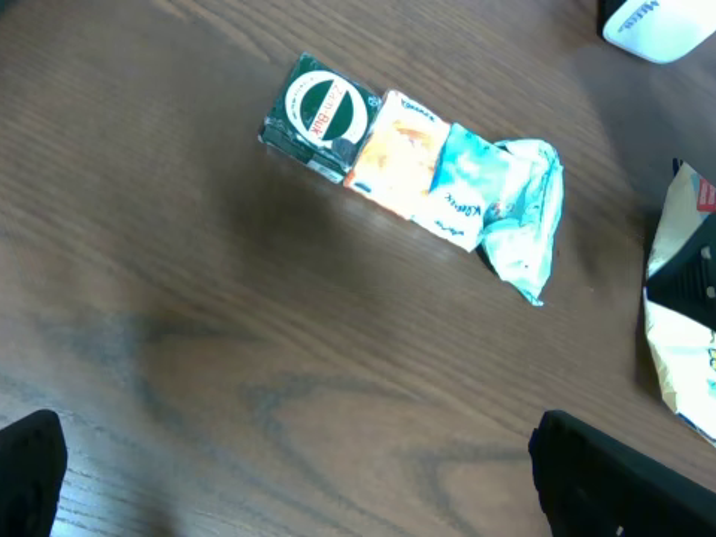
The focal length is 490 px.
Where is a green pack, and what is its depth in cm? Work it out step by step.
Position in the image: (315, 127)
Opposite edges: (280, 94), (363, 141)
Size in the image = √((363 - 280)² + (141 - 94)²) = 95 px
Physical size ≈ 6.0 cm
Distance = focal length × physical size / size in the image = 490 × 6.0 / 95 = 30.9 cm
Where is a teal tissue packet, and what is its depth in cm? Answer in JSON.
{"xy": [491, 208], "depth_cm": 32.1}
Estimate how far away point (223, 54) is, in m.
0.33
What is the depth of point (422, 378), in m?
0.31
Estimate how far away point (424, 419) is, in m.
0.30
